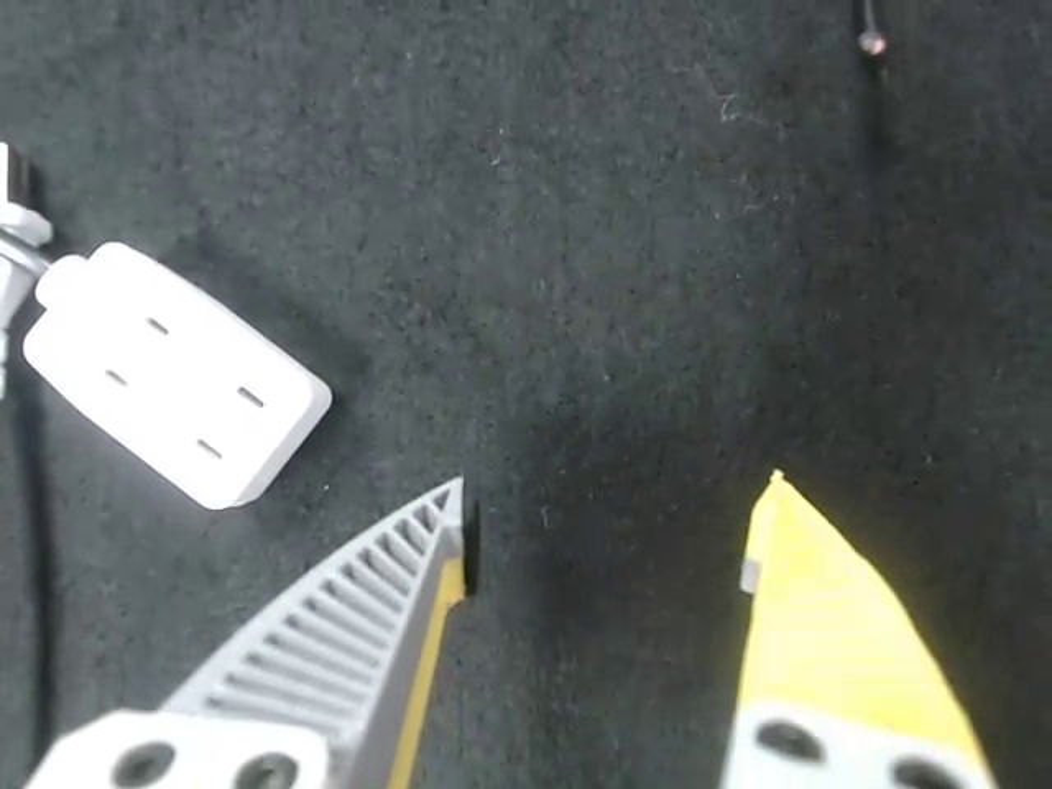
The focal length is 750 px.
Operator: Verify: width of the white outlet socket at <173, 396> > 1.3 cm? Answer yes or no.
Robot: yes
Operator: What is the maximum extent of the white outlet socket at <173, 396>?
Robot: The maximum extent of the white outlet socket at <173, 396> is roughly 6.0 cm.
